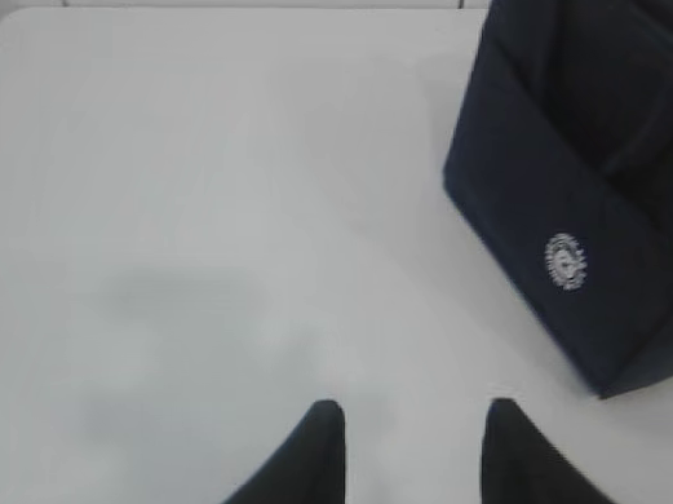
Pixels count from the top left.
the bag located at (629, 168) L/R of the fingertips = Right
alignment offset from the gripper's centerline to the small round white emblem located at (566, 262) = 8.6 cm right / 4.5 cm down
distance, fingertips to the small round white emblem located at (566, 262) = 24.7 cm
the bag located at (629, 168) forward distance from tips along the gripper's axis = 18.8 cm
